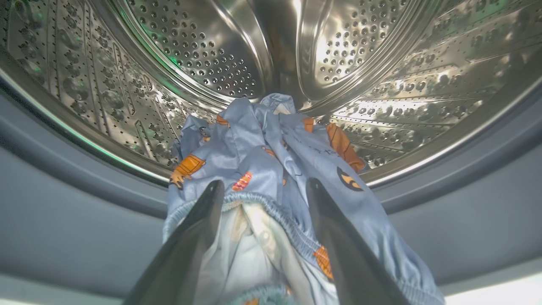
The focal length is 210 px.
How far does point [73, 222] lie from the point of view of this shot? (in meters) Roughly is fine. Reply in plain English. I'd estimate 0.11 m.
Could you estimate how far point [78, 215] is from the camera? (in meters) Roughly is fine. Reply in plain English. 0.11 m from the camera.
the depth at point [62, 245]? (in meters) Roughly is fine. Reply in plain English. Its depth is about 0.10 m.
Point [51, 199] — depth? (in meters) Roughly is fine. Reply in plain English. Around 0.10 m.
